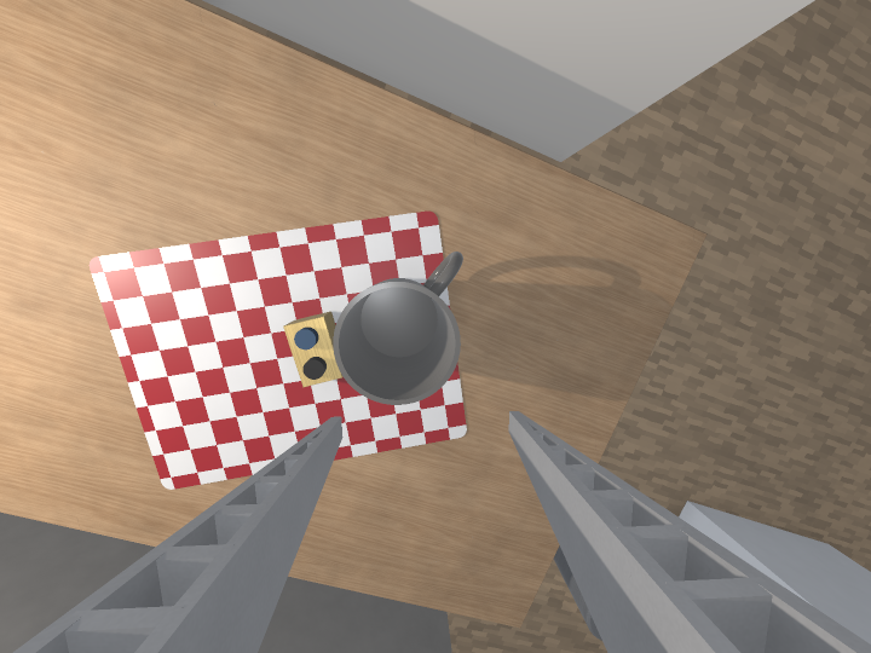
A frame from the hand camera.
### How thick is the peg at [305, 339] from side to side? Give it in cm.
Approx. 1.9 centimetres.

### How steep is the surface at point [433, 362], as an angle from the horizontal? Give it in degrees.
Approx. 89°.

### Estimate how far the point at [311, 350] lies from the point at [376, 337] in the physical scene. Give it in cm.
Approx. 6.6 centimetres.

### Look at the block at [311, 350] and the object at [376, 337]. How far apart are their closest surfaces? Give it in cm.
Approx. 2.1 centimetres.

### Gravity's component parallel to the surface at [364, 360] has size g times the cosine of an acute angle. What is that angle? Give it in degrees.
Approx. 1°.

